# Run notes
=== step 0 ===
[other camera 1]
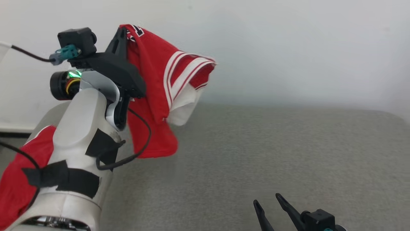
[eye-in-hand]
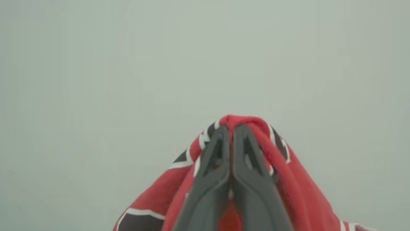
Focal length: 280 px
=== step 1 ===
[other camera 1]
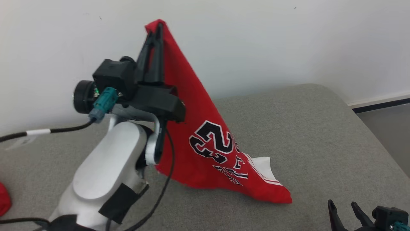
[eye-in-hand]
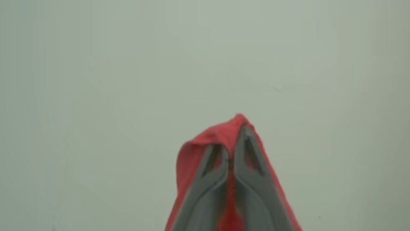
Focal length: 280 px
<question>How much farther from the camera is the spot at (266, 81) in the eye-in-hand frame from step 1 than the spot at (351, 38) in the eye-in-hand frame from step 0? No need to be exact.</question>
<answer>140 millimeters.</answer>
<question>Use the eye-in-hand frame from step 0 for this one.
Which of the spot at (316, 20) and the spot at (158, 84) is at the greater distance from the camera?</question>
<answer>The spot at (158, 84).</answer>
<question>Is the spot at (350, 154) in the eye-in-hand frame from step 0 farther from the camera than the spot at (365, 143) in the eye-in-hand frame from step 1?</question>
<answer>No.</answer>
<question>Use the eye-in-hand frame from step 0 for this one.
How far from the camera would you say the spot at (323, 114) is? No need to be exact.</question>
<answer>500 millimeters.</answer>
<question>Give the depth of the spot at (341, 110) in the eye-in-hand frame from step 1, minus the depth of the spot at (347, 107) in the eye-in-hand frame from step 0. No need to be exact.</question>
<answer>122 millimeters.</answer>
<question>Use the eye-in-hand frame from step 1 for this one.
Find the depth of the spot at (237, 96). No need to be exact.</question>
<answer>561 millimeters.</answer>
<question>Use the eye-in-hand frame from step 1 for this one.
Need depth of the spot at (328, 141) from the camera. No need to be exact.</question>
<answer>635 millimeters.</answer>
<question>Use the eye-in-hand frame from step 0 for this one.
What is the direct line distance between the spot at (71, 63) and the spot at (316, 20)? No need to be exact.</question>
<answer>411 millimeters.</answer>
